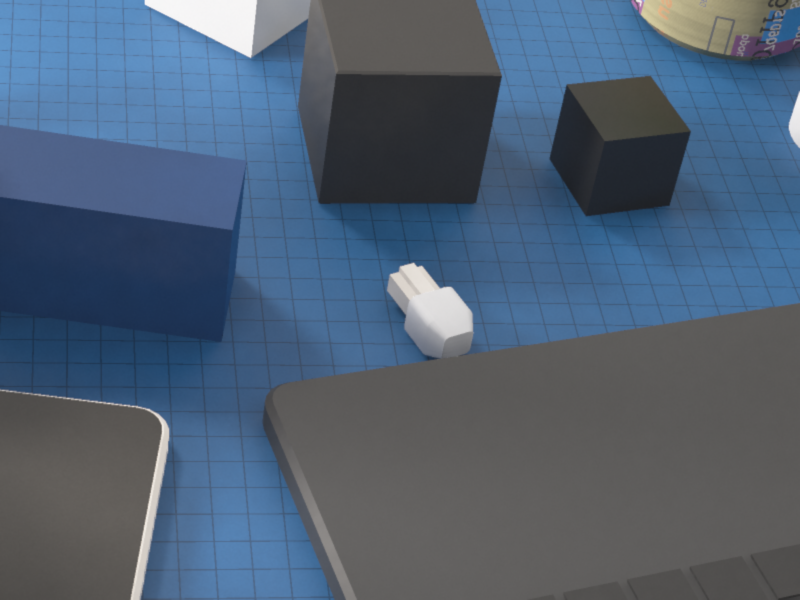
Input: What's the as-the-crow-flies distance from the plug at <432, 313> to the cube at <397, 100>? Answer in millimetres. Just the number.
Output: 75
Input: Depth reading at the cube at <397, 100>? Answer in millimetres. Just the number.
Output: 616
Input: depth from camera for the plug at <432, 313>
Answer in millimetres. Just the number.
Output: 585
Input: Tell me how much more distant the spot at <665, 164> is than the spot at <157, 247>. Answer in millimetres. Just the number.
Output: 89
